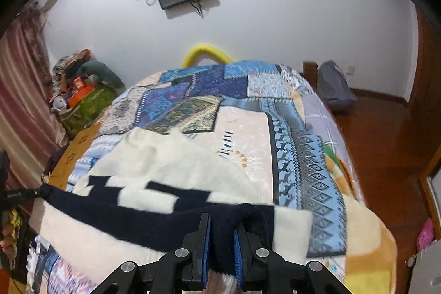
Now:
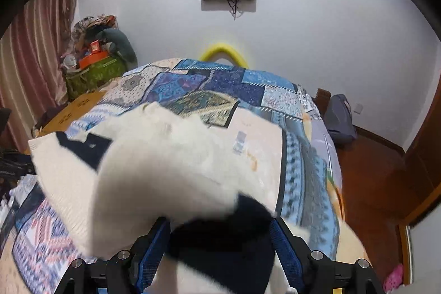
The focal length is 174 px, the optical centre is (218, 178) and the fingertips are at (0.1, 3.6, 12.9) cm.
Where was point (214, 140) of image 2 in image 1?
[199, 150]
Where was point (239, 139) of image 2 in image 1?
[226, 138]
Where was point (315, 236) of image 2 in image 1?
[319, 219]
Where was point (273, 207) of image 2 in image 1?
[270, 198]
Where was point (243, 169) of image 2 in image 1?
[232, 169]
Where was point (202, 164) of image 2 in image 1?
[191, 177]
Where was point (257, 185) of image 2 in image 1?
[249, 181]
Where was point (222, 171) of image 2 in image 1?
[211, 179]
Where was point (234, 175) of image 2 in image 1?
[224, 178]
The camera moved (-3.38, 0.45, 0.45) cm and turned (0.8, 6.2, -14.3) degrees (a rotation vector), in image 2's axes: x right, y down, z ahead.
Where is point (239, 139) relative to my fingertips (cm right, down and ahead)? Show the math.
Match in image 1: (226, 138)
Lens distortion: too large to triangulate
Estimated depth ≈ 25.8 cm
Right of the camera ≈ 3.2 cm
Down from the camera ≈ -6.0 cm
Offset = (right, down, depth) - fingertips = (3.2, -6.0, 25.8) - (0.1, 3.6, 12.9) = (3.1, -9.6, 12.9) cm
Between the fingers? no
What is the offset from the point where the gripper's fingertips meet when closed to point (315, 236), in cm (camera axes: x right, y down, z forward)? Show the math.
Match in image 1: (319, 219)
Lens distortion: too large to triangulate
Estimated depth ≈ 17.2 cm
Right of the camera ≈ 11.3 cm
Down from the camera ≈ 6.8 cm
Offset = (right, down, depth) - fingertips = (11.3, 6.8, 17.2) - (0.1, 3.6, 12.9) = (11.2, 3.2, 4.3) cm
Between the fingers? no
